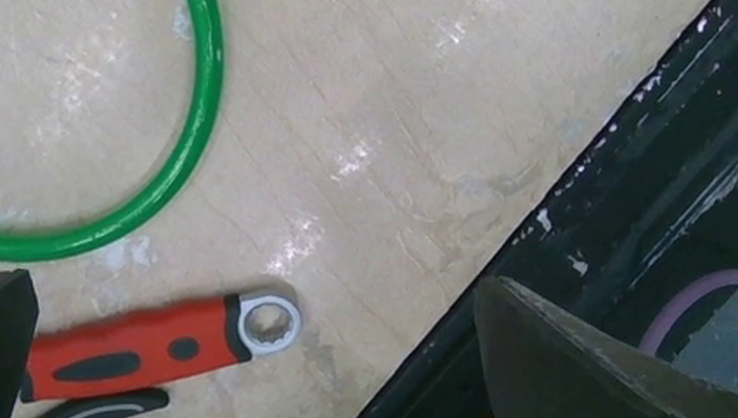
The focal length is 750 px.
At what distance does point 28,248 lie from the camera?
0.311m

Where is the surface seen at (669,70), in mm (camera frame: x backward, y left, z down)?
(-346, -134, -63)

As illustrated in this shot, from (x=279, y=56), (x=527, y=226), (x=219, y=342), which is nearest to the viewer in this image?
(x=279, y=56)

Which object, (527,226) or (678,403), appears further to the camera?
(527,226)

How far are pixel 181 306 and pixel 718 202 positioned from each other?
256mm

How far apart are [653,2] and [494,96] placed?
0.264ft

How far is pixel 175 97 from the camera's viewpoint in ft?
1.020

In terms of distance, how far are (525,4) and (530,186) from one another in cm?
8.4

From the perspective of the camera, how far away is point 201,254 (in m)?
0.338

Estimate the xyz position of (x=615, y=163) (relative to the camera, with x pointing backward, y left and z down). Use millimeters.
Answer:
(-357, -113, -21)

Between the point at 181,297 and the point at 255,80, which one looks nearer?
the point at 255,80

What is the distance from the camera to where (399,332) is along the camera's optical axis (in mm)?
372

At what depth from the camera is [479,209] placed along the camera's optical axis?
35.6cm

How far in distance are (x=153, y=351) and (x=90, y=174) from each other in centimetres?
8.5

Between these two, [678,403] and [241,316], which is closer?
[678,403]

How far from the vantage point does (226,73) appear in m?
0.312

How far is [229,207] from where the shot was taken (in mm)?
333

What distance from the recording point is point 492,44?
32.9cm

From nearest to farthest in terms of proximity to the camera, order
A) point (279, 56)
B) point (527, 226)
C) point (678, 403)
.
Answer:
point (678, 403) → point (279, 56) → point (527, 226)

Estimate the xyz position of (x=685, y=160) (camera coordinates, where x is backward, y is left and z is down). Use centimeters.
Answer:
(-36.1, -14.6, -2.3)

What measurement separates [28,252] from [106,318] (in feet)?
0.162

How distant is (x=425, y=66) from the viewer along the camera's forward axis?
32.7 cm

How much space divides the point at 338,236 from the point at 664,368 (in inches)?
9.89
